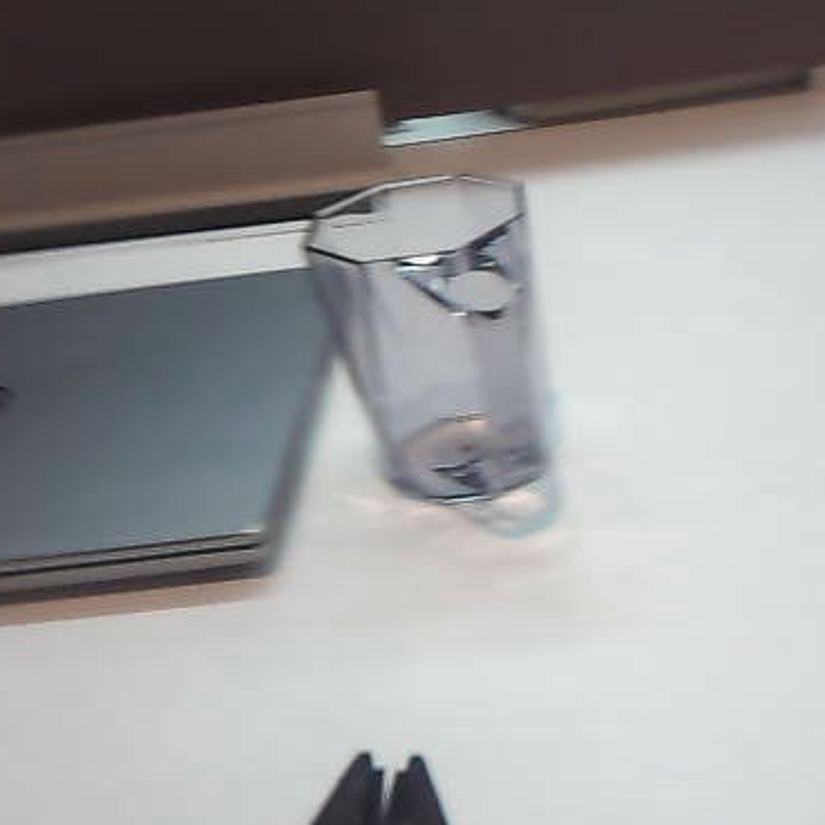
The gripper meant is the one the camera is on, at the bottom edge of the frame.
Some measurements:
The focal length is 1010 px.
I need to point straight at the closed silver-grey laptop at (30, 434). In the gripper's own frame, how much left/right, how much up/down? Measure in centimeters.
Aligning the claw with the closed silver-grey laptop at (30, 434) in the gripper frame takes 19.1 centimeters left and 15.7 centimeters down.
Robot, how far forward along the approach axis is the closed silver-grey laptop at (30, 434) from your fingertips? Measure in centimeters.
The along-axis distance from the fingertips to the closed silver-grey laptop at (30, 434) works out to 29.6 centimeters.
